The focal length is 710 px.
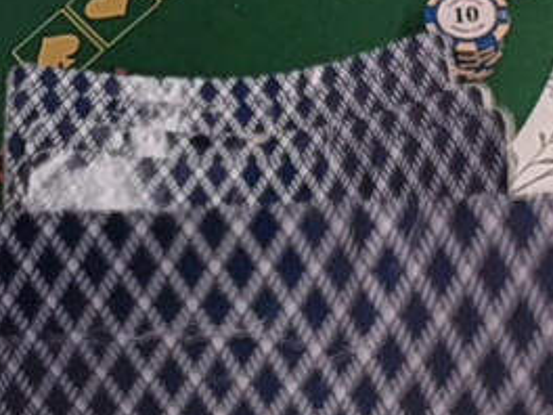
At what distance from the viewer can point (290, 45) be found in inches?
14.58

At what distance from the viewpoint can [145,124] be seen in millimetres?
77

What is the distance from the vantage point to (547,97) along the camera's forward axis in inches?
12.75

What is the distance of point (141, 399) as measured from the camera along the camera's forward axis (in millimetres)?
59

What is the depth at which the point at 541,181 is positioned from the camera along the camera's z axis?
30.8cm

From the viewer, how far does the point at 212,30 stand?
0.387m

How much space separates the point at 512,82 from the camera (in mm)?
332
